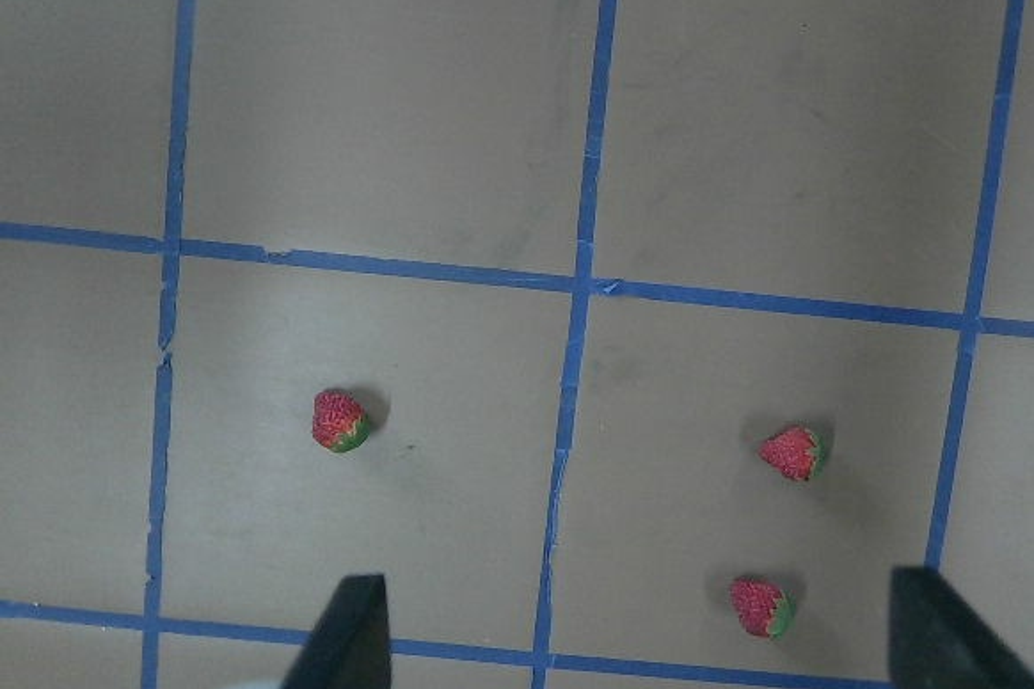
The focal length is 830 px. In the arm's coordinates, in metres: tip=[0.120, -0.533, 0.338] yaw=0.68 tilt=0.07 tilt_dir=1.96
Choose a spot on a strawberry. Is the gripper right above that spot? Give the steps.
Strawberry: at (342, 425)
Where the gripper would land: (586, 366)
Error right in the picture ≈ -0.142 m
Error up in the picture ≈ -0.028 m
Picture right, in the arm's axes = (cos(yaw), sin(yaw)) = (cos(0.68), sin(0.68)) = (0.778, 0.629)
Picture up, in the arm's axes = (-sin(yaw), cos(yaw)) = (-0.629, 0.778)
Move = error right × picture right + error up × picture up = -0.142 × (0.778, 0.629) + (-0.028) × (-0.629, 0.778) = (-0.093, -0.111) m
New position = tip + move = (0.120, -0.533) + (-0.093, -0.111) = (0.027, -0.644) m
Distance to move = √((-0.093)² + (-0.111)²) = 0.145 m
Lined up (within 0.02 m)? 0.145 ≥ 0.02, so no
